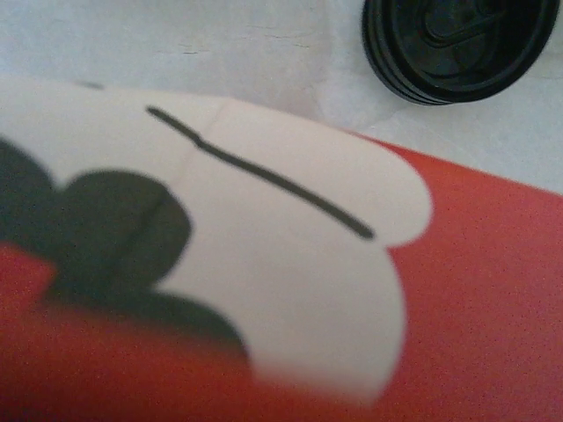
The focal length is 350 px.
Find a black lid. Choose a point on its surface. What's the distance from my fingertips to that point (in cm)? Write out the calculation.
Where the fingertips would meet: at (282, 342), depth: about 9.3 cm
Black lid: at (438, 52), depth: about 18.6 cm
Forward = object depth - fingertip depth = 18.6 - 9.3 = 9.3 cm
Right of the fingertips: about 8.6 cm
Down from the fingertips: about -12.2 cm
Straight-line distance = sqrt(forward^2 + right^2 + down^2) = sqrt(9.3^2 + 8.6^2 + (-12.2)^2) = 17.6 cm
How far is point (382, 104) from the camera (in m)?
0.22
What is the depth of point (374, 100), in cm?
22.1
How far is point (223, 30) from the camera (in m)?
0.22
